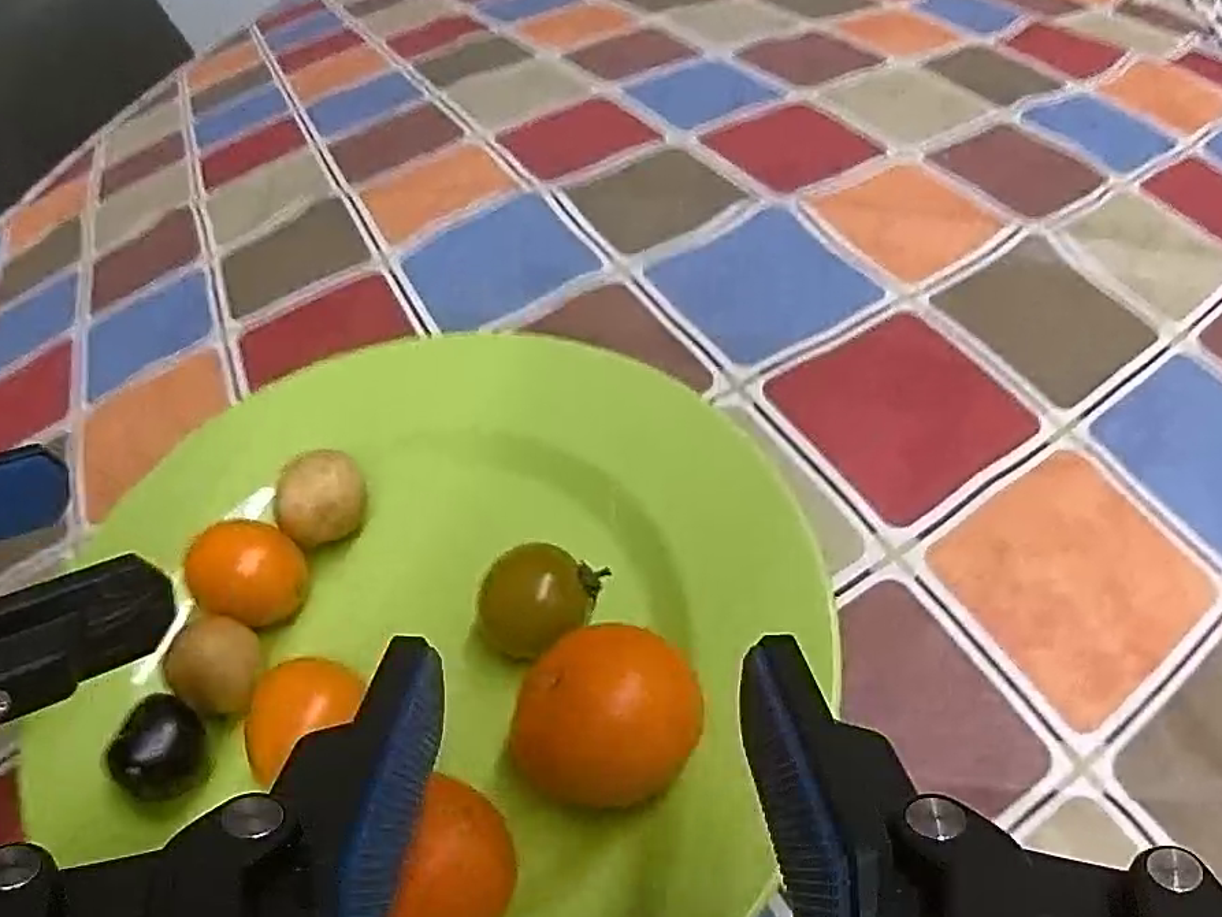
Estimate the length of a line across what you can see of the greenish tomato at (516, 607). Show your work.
Physical span ≈ 3.0 cm
Edges: (479, 634), (581, 562)
Apparent span = √((581 - 479)² + (634 - 562)²) = 125 px
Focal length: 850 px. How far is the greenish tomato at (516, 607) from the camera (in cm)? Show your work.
Distance = focal length × physical span / apparent span = 850 × 3.0 / 125 = 20.4 cm
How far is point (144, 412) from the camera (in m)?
0.305
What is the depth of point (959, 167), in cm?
33.8
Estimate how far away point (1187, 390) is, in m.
0.233
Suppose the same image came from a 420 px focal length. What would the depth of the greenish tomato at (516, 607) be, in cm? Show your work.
Distance = focal length × physical span / apparent span = 420 × 3.0 / 125 = 10.1 cm
